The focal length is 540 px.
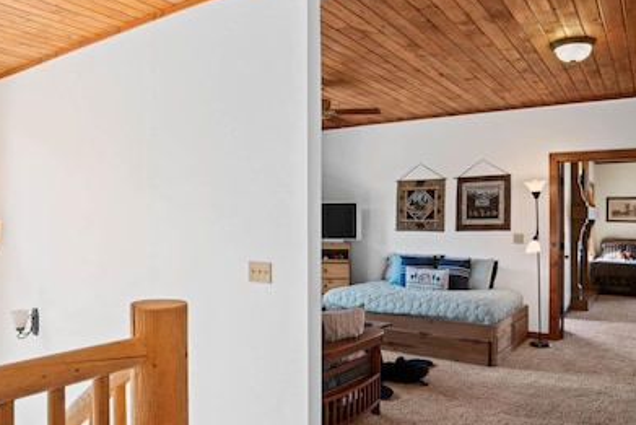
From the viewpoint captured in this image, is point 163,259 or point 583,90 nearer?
point 163,259

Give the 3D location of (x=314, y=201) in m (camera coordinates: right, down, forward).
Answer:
(-0.02, -0.06, 2.72)

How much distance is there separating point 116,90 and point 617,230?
10038 millimetres

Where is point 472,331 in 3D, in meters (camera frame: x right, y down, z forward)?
(1.40, 1.08, 4.97)

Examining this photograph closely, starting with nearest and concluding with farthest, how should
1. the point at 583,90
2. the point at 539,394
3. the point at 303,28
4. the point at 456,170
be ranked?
the point at 303,28
the point at 539,394
the point at 583,90
the point at 456,170

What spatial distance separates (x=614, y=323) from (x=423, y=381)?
12.7 feet

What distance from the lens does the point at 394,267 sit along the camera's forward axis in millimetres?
6483

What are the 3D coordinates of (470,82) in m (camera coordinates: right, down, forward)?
(1.43, -1.21, 5.17)

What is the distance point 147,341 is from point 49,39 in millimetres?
3263

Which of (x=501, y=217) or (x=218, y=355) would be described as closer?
(x=218, y=355)

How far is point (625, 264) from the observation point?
9346mm

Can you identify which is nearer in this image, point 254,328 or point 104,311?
point 254,328

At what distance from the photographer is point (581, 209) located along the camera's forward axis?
26.1 feet

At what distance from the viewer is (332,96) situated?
19.1 feet

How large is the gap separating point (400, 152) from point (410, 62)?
2.52 meters

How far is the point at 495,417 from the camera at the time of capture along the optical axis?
11.7 feet

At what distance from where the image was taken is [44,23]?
3.55m

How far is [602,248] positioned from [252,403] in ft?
31.6

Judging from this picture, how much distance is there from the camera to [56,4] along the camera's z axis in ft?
10.6

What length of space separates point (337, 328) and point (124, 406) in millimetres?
1941

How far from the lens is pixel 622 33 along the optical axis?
12.8 feet

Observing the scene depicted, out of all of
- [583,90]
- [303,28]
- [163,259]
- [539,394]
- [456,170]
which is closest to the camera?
[303,28]

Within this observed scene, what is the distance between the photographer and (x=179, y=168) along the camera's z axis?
10.7 ft
